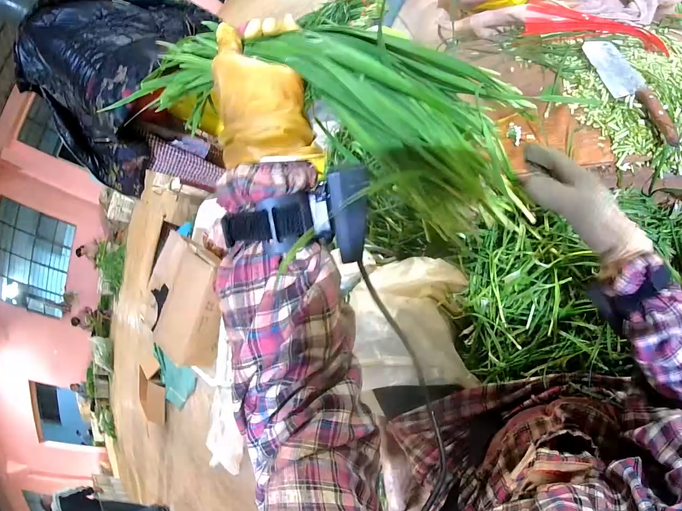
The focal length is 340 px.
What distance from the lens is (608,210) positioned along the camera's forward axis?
0.739ft

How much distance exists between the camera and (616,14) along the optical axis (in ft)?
1.246

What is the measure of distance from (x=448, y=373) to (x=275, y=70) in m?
0.440

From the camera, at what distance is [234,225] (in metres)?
0.217

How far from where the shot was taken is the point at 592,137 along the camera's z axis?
0.423 metres

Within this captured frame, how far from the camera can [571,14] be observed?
0.463m

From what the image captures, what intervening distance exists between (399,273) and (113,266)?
5268 millimetres

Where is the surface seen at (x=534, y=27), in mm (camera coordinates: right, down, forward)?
(406, -532, 536)

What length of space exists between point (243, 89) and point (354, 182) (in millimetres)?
105

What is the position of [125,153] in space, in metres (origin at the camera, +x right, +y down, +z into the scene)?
(-0.597, -0.253, 0.729)

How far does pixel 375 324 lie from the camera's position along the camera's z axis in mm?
498

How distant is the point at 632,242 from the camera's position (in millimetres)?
212

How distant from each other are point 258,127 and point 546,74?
610mm

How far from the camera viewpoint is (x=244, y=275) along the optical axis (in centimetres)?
21.0

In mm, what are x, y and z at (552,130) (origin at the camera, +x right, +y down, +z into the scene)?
(369, -229, 481)

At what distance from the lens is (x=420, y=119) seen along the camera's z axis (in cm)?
24.5
